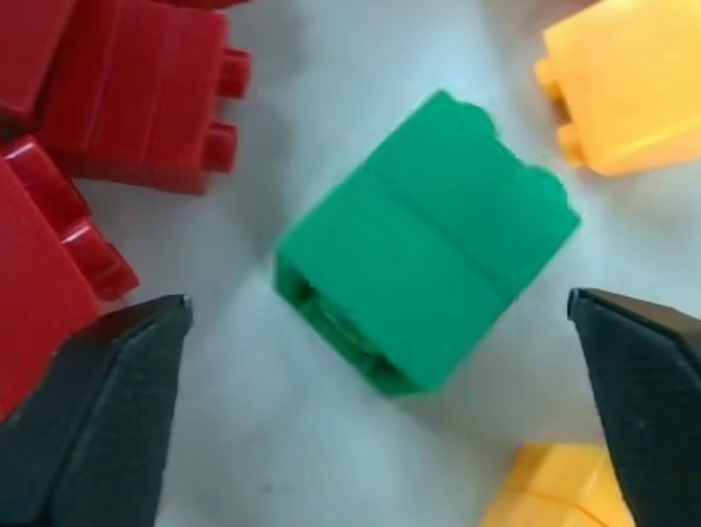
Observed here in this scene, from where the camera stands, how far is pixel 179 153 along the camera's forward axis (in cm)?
10.3

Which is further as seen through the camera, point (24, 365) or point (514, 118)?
point (514, 118)

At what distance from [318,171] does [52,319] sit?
0.057 m

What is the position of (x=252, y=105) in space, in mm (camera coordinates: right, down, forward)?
(-19, -31, 123)

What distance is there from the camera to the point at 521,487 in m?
0.110

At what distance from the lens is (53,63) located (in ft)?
0.333

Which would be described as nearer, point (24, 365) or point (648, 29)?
point (24, 365)

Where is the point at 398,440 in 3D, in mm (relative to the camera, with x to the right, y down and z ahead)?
(9, 32, 115)

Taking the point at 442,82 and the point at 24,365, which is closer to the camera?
the point at 24,365

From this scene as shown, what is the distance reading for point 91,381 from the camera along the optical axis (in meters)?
0.068

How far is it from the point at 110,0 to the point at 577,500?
0.361 feet

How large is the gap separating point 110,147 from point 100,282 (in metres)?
0.022

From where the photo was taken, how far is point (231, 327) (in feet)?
0.378

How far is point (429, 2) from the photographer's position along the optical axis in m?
0.137

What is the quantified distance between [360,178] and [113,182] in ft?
0.149

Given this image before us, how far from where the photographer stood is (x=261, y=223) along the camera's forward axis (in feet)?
0.392

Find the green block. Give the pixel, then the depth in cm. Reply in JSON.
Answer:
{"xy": [426, 242], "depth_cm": 10.2}

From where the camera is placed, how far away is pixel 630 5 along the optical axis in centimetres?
11.8
